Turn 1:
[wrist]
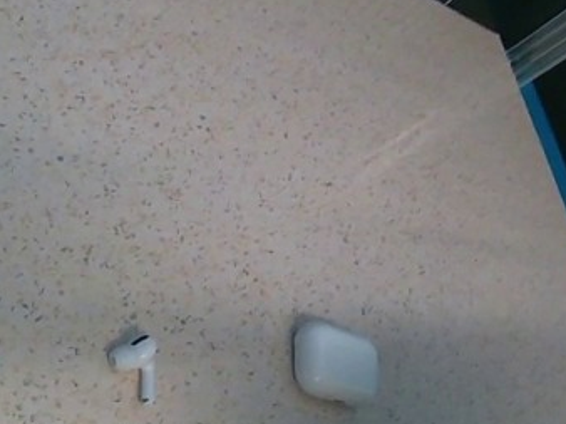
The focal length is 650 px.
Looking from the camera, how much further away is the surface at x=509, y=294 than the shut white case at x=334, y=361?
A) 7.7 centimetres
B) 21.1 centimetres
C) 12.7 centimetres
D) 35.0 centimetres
B
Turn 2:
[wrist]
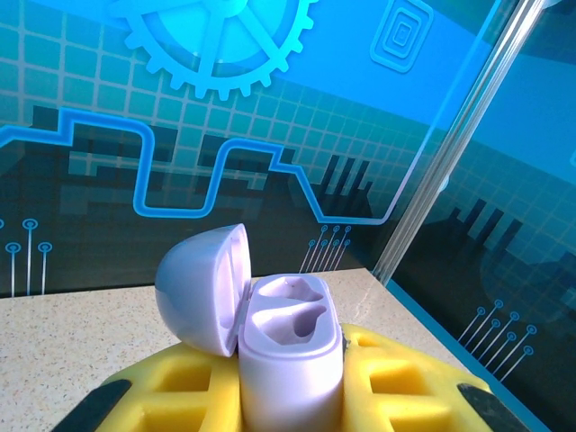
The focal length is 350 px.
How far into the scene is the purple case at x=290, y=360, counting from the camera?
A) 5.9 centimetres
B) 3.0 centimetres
A
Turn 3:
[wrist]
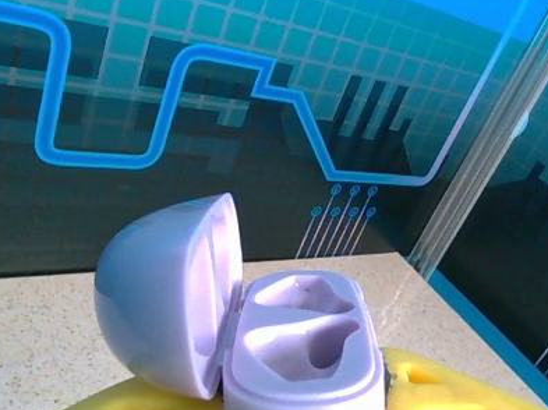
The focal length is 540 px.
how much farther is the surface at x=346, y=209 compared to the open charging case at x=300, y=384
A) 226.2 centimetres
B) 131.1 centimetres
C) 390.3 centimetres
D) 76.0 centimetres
D
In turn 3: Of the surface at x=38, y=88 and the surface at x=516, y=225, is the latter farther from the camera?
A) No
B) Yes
B
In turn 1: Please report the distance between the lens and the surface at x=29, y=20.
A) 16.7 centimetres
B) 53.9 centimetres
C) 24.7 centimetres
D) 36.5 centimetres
D
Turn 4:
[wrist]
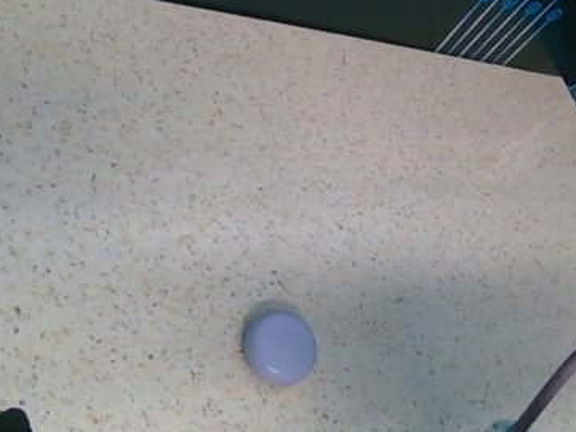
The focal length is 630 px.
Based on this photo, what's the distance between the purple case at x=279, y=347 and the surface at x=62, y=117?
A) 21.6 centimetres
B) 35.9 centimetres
A
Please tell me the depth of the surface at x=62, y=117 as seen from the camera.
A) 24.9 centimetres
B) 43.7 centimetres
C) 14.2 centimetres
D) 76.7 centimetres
B
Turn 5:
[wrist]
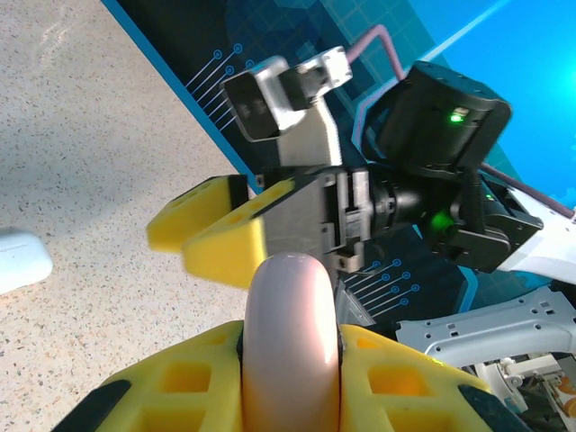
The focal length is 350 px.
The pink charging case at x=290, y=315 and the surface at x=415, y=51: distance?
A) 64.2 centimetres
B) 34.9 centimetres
A
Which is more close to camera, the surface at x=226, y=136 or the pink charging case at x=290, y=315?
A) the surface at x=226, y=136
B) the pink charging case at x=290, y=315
B
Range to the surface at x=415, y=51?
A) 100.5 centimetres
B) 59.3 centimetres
B
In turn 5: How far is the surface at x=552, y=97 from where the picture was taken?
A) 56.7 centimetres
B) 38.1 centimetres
A
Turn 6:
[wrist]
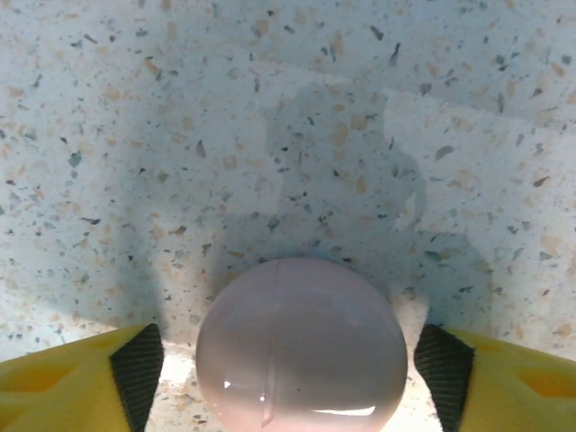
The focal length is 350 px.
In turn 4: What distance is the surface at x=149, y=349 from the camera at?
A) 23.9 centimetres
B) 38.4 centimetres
B
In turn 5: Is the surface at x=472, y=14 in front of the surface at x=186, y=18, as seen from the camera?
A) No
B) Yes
B
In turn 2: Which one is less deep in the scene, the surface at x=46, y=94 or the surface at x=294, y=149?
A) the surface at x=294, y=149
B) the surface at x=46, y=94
B
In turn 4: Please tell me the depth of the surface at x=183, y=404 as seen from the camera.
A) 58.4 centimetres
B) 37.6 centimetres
B
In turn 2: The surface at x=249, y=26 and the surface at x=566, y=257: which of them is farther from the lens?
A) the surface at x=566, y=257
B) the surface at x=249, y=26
A
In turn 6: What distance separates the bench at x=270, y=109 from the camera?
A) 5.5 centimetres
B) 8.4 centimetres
B
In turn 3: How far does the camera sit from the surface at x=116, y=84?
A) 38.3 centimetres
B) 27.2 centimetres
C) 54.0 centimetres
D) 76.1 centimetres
C
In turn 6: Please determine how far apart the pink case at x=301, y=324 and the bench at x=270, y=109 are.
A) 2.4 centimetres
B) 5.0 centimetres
B
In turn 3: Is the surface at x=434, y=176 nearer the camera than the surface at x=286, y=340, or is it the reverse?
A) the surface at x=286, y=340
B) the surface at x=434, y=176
A
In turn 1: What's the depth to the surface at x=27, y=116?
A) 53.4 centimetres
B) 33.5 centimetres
B
